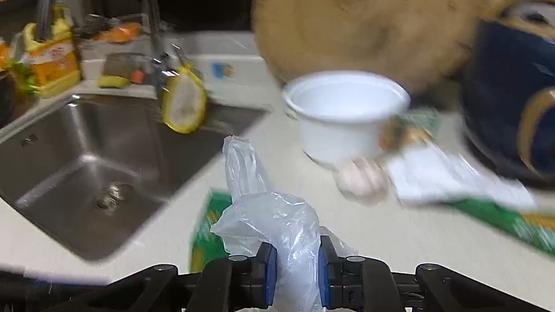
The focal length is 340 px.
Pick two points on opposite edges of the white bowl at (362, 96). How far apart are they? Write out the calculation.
True span ~ 12.8 cm
Edges: (300, 124), (409, 101)
Apparent span = sqrt((409 - 300)**2 + (124 - 101)**2) = 111 px
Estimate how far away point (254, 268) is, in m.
0.097
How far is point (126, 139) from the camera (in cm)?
75.8
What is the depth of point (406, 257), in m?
0.279
